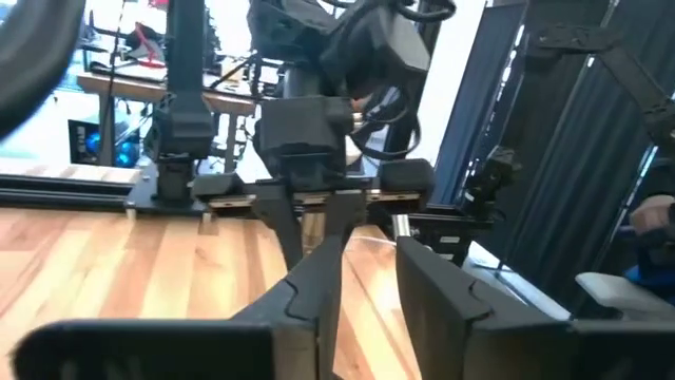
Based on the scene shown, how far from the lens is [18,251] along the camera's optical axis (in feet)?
1.29

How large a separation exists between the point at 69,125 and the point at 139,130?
1.276ft

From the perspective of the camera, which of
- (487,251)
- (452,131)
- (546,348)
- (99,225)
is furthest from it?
(452,131)

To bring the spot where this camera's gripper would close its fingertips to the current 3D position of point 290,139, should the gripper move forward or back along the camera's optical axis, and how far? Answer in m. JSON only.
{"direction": "forward", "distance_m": 0.114}

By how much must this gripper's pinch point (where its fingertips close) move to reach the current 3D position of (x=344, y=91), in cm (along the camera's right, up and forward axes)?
(-0.7, 9.8, 15.4)

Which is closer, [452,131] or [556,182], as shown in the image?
[556,182]

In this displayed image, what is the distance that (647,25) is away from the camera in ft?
5.32

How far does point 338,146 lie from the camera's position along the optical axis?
0.792ft

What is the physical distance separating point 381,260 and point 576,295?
1.87 metres

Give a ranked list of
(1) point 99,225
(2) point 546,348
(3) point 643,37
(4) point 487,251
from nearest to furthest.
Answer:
(2) point 546,348, (1) point 99,225, (3) point 643,37, (4) point 487,251

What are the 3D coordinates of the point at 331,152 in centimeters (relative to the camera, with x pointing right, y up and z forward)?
(-0.6, 2.9, 24.1)

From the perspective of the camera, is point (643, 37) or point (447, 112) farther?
point (447, 112)

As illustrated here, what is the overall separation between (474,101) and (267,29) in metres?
2.65

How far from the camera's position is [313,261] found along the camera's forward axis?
86 mm

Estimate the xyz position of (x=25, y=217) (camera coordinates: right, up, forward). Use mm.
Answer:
(-422, -33, 455)

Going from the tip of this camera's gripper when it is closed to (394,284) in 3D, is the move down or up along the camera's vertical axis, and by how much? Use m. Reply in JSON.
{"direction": "down", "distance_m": 0.109}

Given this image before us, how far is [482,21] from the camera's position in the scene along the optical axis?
2565mm

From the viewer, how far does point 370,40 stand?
0.777ft

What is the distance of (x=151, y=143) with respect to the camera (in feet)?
1.66

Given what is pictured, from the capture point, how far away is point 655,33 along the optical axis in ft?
5.22

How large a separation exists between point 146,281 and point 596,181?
2.12 meters

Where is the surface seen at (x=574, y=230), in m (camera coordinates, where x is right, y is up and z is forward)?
(1.305, -0.205, 1.887)

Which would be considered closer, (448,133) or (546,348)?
(546,348)

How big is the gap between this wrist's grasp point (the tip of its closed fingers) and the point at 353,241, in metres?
0.47

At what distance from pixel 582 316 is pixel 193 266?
211.7cm

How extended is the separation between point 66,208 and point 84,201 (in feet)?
0.08

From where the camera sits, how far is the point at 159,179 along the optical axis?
20.64 inches
